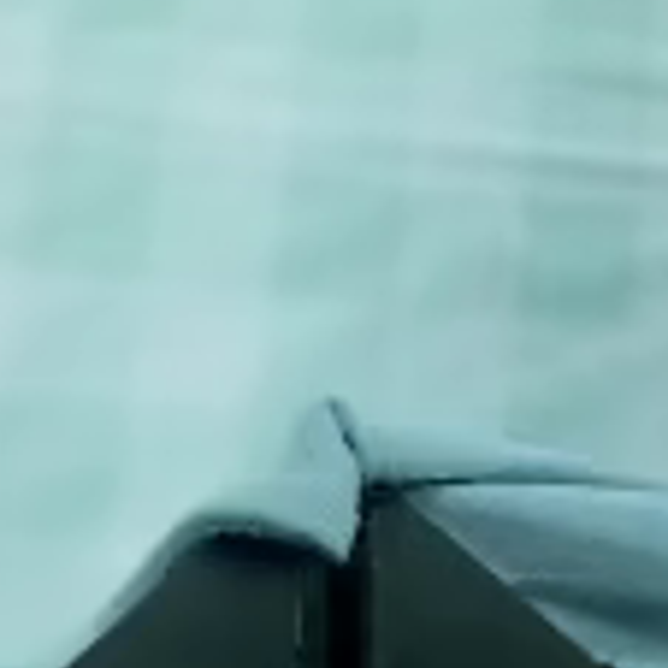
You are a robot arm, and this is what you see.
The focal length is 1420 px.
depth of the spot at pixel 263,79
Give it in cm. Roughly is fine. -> Roughly 46cm
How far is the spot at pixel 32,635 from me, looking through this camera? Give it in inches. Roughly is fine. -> Roughly 17in
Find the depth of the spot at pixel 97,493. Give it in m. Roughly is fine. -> Roughly 0.43m
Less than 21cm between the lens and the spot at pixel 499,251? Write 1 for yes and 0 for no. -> 0
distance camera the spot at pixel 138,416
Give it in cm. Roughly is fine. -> Roughly 43cm
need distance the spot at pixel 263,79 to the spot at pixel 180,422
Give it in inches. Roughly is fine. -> Roughly 4in
